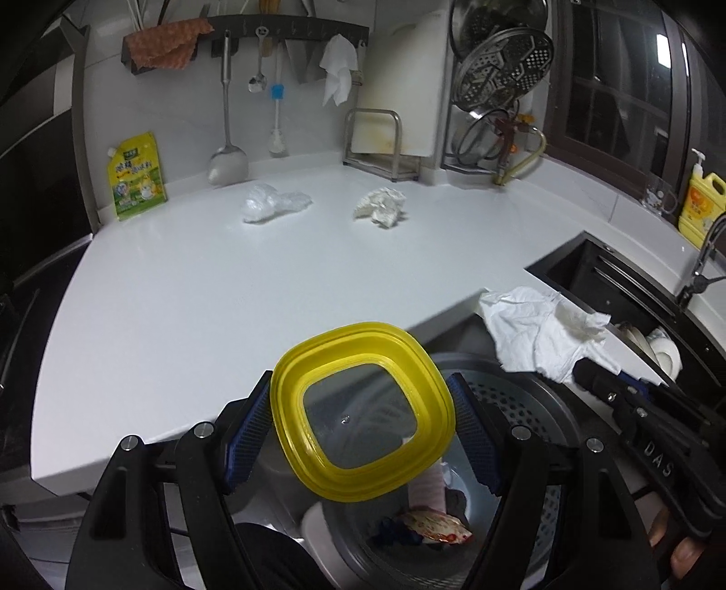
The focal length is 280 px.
- camera distance: the trash bin at 522,400 less than pixel 478,322?
(A) Yes (B) No
- A
- please estimate depth for pixel 130,223
(A) 0.80 m (B) 1.59 m (C) 0.40 m
- C
- What's the distance from my viewpoint to pixel 338,123?
(A) 3.01 m (B) 0.64 m (C) 1.39 m
- B
- I need to know if pixel 372,527 is closer than 0.72 m to the camera.
(A) No (B) Yes
- B
- the depth at pixel 361,306?
(A) 0.15 m (B) 0.05 m (C) 0.09 m (D) 0.24 m
- D
